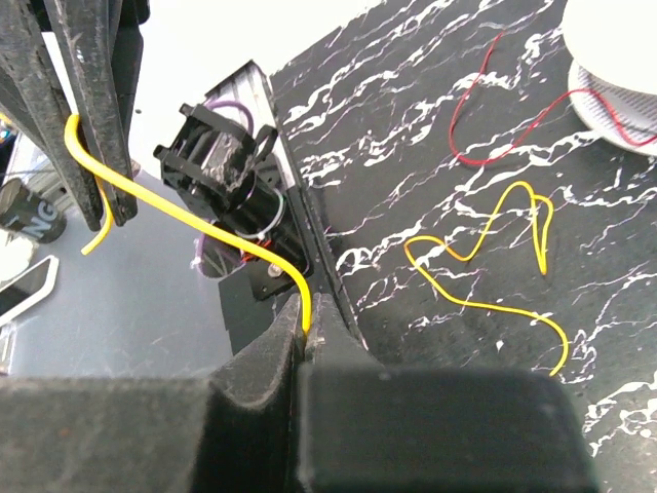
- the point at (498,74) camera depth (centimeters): 44.7
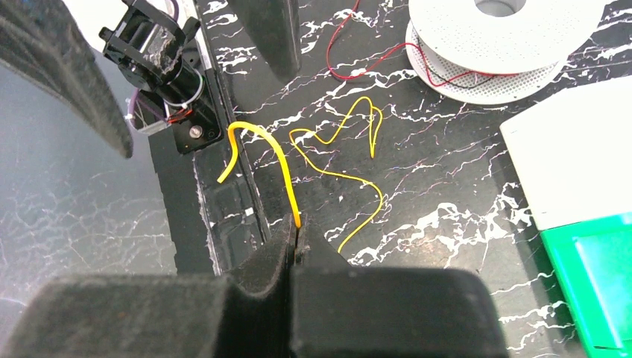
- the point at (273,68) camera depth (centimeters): 16.2
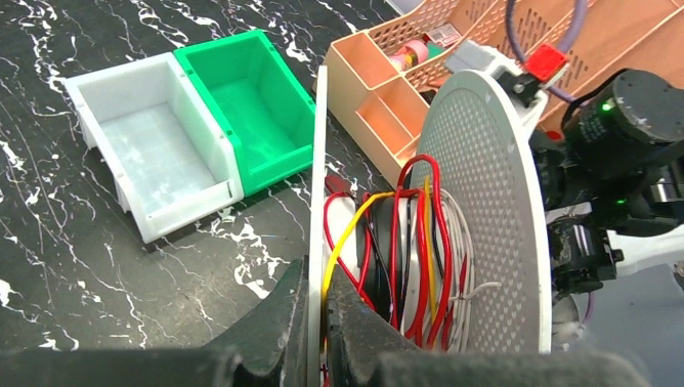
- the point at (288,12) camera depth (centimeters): 71.3
